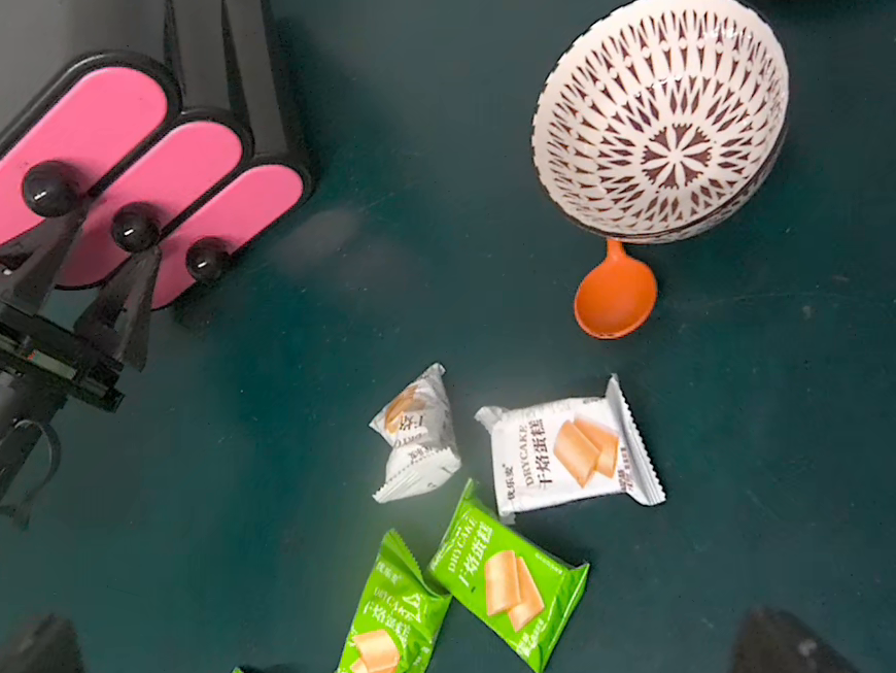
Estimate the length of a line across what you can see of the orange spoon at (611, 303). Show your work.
Actual span: about 4.2 cm
Opposite edges: (592, 335), (638, 260)
Apparent span = sqrt((638 - 592)^2 + (335 - 260)^2) = 88 px
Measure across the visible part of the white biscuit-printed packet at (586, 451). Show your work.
Actual span: about 7.4 cm
Opposite edges: (494, 474), (640, 438)
Apparent span = sqrt((640 - 494)^2 + (474 - 438)^2) = 150 px
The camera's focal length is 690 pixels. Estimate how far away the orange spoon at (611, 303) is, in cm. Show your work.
Distance from the camera = focal length * actual span / apparent span = 690 * 4.2 / 88 = 32.9 cm
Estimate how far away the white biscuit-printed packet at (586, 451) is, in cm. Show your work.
Distance from the camera = focal length * actual span / apparent span = 690 * 7.4 / 150 = 34.0 cm
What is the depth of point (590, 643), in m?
0.31
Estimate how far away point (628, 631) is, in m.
0.31
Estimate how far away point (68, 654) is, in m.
0.10
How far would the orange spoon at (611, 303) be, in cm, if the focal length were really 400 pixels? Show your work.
Distance from the camera = focal length * actual span / apparent span = 400 * 4.2 / 88 = 19.1 cm
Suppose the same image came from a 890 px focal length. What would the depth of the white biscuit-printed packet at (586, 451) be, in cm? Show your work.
Distance from the camera = focal length * actual span / apparent span = 890 * 7.4 / 150 = 43.9 cm
